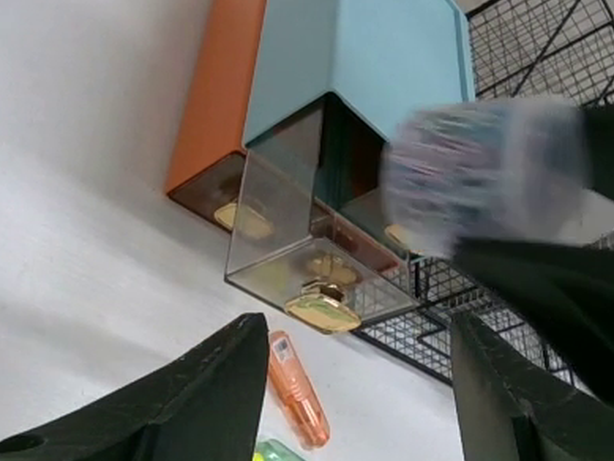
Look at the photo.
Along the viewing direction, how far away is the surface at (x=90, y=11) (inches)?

approx. 16.6 in

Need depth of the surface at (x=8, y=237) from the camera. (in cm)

approx. 32.5 cm

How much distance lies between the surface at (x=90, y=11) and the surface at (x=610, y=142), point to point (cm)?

approx. 34.0 cm

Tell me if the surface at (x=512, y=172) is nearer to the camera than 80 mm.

no

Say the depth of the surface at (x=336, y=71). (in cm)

approx. 32.9 cm

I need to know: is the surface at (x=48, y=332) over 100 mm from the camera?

yes

